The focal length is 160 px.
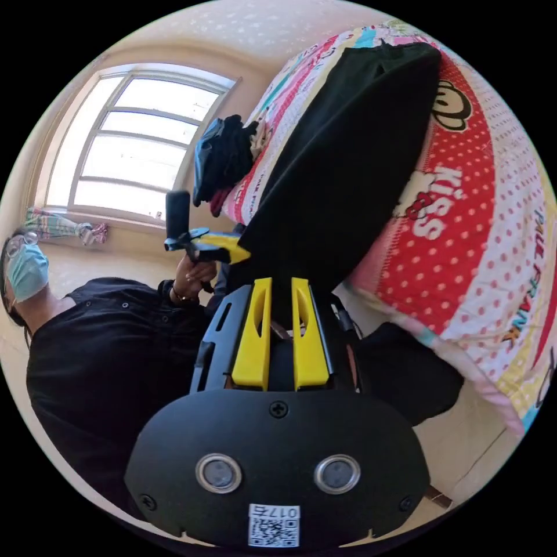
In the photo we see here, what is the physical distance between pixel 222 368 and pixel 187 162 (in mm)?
2005

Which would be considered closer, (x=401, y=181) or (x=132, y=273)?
(x=401, y=181)

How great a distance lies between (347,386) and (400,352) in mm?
226

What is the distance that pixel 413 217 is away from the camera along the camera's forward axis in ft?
0.471

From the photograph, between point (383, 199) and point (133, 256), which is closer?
point (383, 199)

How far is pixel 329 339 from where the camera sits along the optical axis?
74mm

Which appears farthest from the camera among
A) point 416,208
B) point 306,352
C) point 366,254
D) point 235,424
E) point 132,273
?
point 132,273

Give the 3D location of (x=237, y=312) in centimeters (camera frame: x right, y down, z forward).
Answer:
(-2.3, 1.6, 8.8)

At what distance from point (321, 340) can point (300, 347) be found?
0.011m

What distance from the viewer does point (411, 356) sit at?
0.574ft

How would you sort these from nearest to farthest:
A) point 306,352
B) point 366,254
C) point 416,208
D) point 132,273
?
point 306,352, point 416,208, point 366,254, point 132,273

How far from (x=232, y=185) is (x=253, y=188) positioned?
0.892 feet

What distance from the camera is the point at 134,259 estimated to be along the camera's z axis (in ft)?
4.308

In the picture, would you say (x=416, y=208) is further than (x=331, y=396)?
Yes

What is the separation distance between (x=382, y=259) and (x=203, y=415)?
22.7 cm

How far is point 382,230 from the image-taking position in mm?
179

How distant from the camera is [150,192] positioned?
126.9 centimetres

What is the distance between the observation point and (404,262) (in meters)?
0.158

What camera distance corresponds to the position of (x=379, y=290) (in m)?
0.199

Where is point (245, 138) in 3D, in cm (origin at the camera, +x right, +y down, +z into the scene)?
(-14.8, -63.8, 54.2)

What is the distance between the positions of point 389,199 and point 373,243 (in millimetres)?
61

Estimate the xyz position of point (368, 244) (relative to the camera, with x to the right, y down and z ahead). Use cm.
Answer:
(11.8, -5.1, 19.1)

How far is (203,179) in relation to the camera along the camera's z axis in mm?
632
